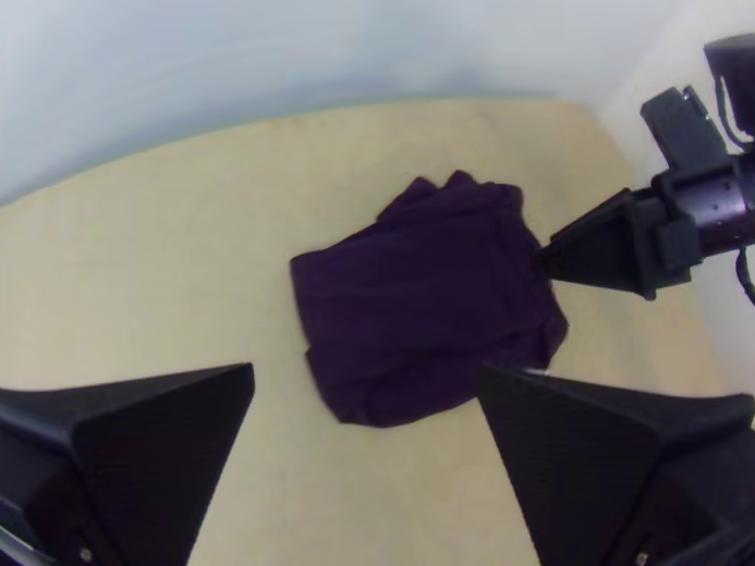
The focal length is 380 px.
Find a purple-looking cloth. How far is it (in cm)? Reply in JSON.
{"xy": [428, 304], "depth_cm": 37.6}
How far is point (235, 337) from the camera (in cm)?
35.2
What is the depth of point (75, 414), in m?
0.042
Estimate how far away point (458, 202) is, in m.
0.419
